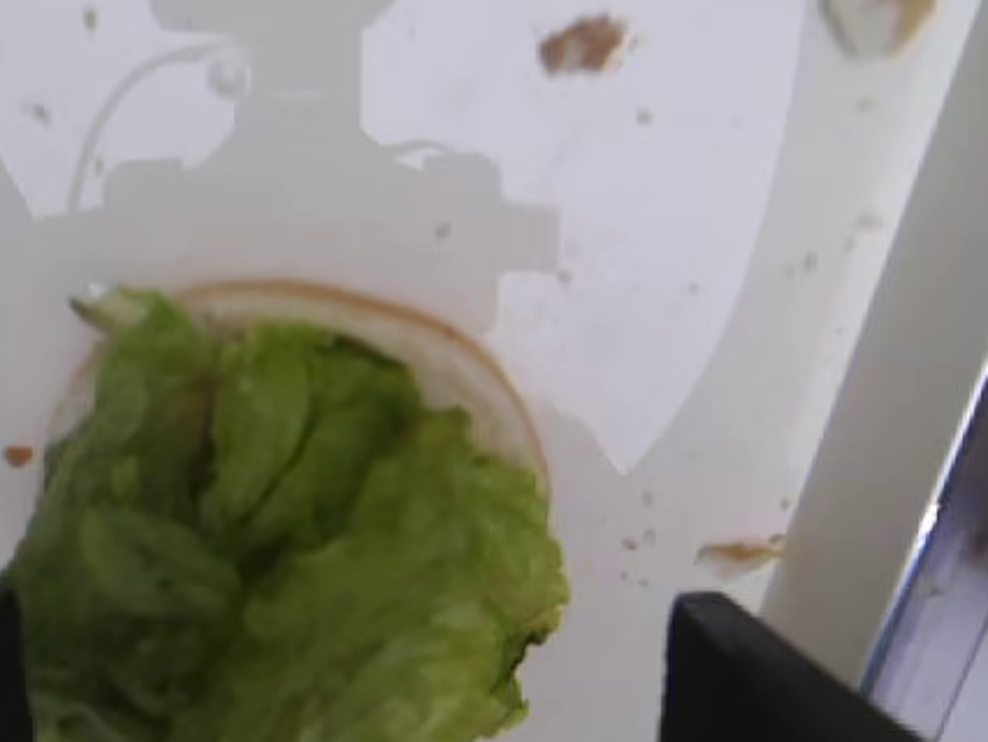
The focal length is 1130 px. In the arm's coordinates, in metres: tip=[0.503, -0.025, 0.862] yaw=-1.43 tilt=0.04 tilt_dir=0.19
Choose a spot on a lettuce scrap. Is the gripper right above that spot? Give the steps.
Lettuce scrap: at (286, 587)
Spot straight below the gripper: (344, 455)
Error right in the picture ~ -0.008 m
Error up in the picture ~ -0.013 m
Picture right, in the arm's axes = (cos(yaw), sin(yaw)) = (cos(-1.43), sin(-1.43)) = (0.140, -0.990)
Picture up, in the arm's axes = (-sin(yaw), cos(yaw)) = (0.990, 0.140)
Move = error right * picture right + error up * picture up = -0.008 * (0.140, -0.990) + (-0.013) * (0.990, 0.140) = (-0.014, 0.006) m
Target = tip + move = (0.503, -0.025) + (-0.014, 0.006) = (0.489, -0.019) m
Length of the move = sqrt((-0.014)**2 + 0.006**2) = 0.015 m
Lined up (within 0.02 m)? 0.015 < 0.02, so yes
